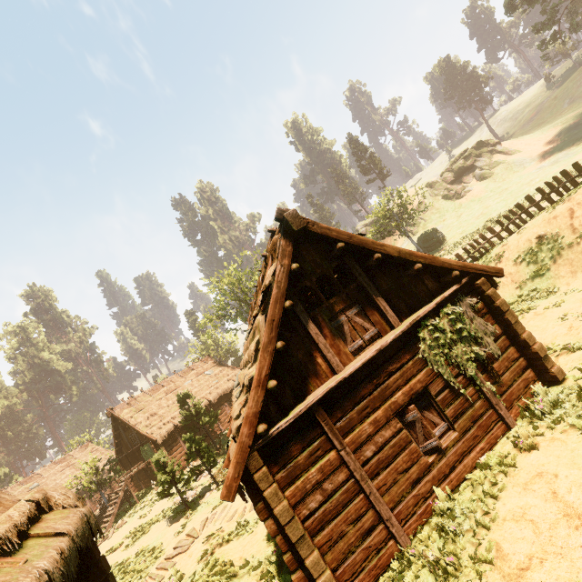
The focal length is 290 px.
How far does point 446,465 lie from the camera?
273 inches

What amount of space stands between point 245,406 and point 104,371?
89283mm

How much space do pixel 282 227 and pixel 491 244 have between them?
1776 centimetres

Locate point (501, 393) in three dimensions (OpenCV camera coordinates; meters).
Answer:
(5.59, 2.72, 7.73)

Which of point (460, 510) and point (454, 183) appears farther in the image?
point (454, 183)

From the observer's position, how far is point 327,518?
618 centimetres

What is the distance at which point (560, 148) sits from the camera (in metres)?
36.1

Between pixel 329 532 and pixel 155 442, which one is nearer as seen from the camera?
pixel 329 532

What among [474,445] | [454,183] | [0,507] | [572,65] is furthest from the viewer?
[572,65]

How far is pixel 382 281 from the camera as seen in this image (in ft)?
27.4

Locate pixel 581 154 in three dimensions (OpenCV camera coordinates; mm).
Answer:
(30811, -14514, 30859)

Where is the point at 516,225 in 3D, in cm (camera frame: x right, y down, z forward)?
(1410, -411, 1816)

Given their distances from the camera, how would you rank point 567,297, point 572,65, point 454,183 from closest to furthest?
point 567,297, point 454,183, point 572,65

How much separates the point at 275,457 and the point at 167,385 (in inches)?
1132

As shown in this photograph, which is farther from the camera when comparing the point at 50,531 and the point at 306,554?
the point at 306,554

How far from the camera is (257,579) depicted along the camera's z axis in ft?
26.7

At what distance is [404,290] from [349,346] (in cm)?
238

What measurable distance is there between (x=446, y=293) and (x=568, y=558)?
5425mm

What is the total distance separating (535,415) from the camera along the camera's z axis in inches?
289

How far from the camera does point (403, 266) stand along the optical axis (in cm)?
862

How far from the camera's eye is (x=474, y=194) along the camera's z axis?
4306 centimetres

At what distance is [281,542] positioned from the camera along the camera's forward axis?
19.4ft

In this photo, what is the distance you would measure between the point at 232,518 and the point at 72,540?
997cm
